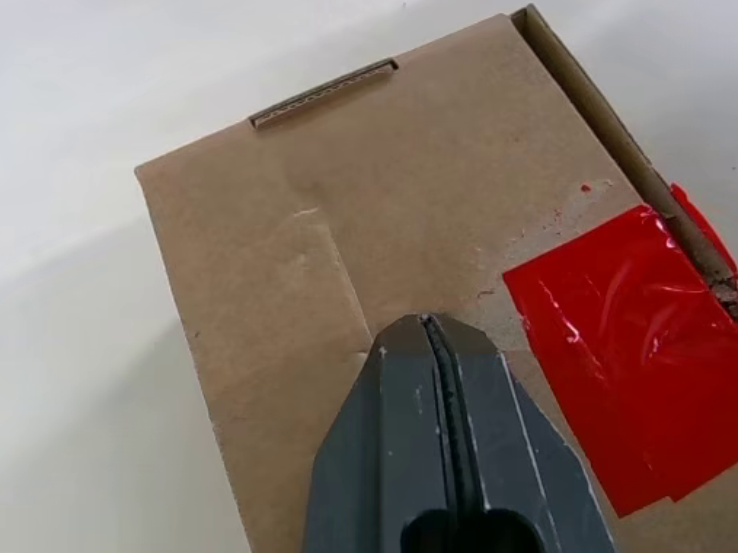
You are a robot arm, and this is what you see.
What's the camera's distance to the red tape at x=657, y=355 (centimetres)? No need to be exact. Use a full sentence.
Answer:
The estimated depth of the red tape at x=657, y=355 from the camera is 9 cm.
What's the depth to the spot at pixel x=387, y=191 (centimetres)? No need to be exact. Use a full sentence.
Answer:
The depth of the spot at pixel x=387, y=191 is 11 cm.
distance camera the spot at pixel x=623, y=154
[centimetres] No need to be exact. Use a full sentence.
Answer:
From the viewpoint of this photo, the spot at pixel x=623, y=154 is 11 cm away.
